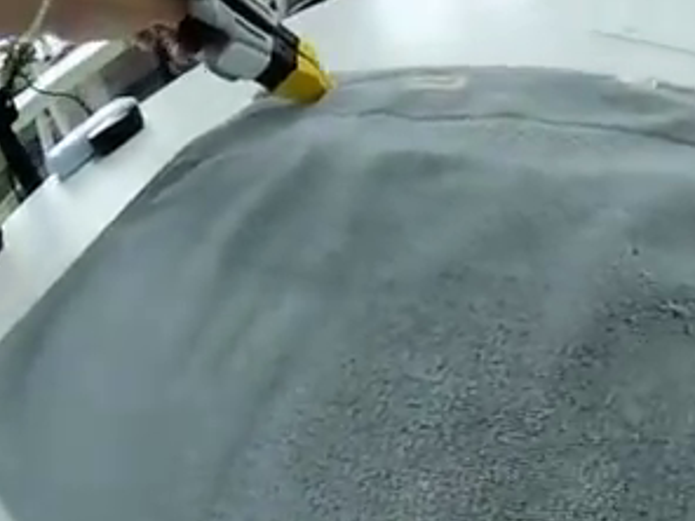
the towel seen at (423, 325) observed depth (m):
0.17
closer: the point at (245, 203) or the point at (243, 409):
point at (243, 409)
the point at (346, 472) depth (m):
0.14
the point at (606, 24) camera depth (m):
0.39
the point at (153, 407)/the point at (407, 498) farther from lens:
point at (153, 407)
camera-to-point at (322, 468) distance (m):
0.14
